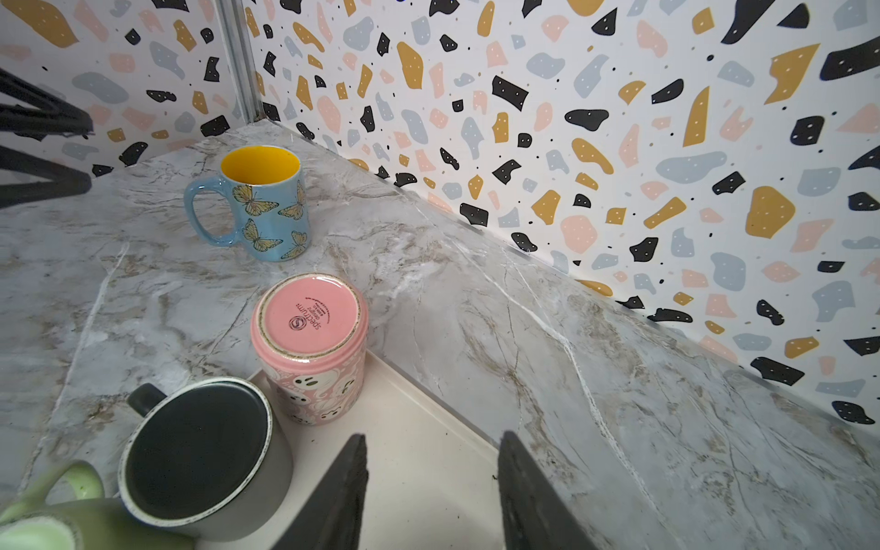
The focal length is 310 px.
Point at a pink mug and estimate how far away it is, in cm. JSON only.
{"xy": [310, 343], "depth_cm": 22.5}
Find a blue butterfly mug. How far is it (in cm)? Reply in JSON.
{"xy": [266, 210], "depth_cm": 35.1}
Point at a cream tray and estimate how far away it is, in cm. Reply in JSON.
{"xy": [429, 429], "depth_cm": 31.2}
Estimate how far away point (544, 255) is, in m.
0.54
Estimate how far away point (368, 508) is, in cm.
26.3
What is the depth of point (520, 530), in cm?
7.5
